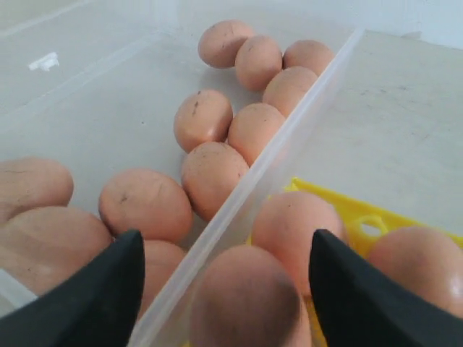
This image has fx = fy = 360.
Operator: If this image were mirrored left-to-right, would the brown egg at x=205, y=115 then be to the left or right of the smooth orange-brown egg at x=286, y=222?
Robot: right
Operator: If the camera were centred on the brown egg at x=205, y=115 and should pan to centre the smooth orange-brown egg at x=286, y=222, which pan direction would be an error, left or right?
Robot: left
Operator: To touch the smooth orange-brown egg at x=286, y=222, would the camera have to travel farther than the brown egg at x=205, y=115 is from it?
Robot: no
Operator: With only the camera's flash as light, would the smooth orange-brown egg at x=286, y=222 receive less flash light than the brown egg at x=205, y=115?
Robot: no
